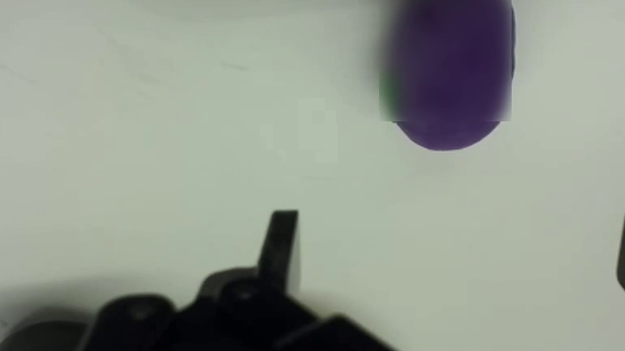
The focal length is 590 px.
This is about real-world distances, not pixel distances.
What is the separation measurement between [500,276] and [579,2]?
0.182 meters

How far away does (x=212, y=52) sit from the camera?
322 mm

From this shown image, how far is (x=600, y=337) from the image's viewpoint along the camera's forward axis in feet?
1.377

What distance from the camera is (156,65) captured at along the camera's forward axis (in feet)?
1.067

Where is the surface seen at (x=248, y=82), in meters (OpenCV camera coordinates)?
(-0.035, -0.052, 0.330)

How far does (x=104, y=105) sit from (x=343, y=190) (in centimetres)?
14.6

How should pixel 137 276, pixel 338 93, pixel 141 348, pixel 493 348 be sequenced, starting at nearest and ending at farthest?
pixel 141 348 < pixel 338 93 < pixel 137 276 < pixel 493 348

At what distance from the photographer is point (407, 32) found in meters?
0.275

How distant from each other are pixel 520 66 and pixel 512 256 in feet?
0.427

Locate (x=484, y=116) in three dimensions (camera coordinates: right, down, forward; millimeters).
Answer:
(79, -27, 269)

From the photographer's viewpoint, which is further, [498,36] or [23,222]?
[23,222]

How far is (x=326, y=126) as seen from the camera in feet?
1.123

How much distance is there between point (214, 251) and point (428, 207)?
13.8cm

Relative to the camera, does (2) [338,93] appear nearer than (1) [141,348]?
No

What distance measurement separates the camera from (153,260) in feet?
1.258

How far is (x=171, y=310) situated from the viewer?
0.367 ft

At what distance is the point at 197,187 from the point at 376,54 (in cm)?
13.3

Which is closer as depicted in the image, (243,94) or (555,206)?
(243,94)

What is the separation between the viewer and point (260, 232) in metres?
0.375

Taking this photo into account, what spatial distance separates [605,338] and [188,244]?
30.0cm

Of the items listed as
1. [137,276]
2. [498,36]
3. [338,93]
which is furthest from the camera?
[137,276]

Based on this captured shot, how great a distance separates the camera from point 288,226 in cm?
14.6

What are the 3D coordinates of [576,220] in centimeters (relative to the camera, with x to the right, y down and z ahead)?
(16.9, 2.9, 37.5)
